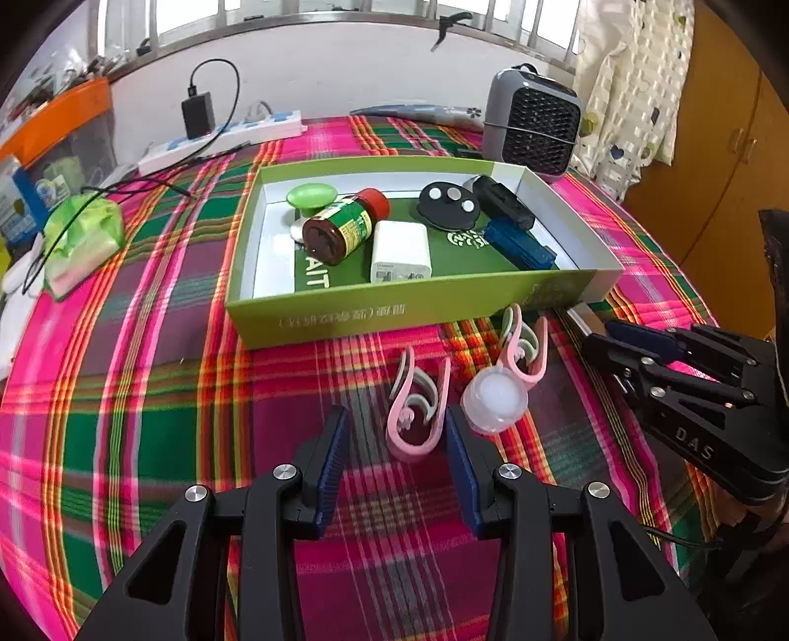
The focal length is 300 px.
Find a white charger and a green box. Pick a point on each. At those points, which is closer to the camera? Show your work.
White charger: pixel (401, 250), depth ≈ 16.1 cm
Green box: pixel (283, 314), depth ≈ 12.6 cm
Compare the depths: 12.6 < 16.1
Answer: green box
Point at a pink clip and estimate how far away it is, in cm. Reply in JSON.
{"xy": [401, 414], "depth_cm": 12.3}
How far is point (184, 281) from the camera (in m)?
0.166
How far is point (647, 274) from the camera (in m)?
0.226
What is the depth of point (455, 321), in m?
0.161
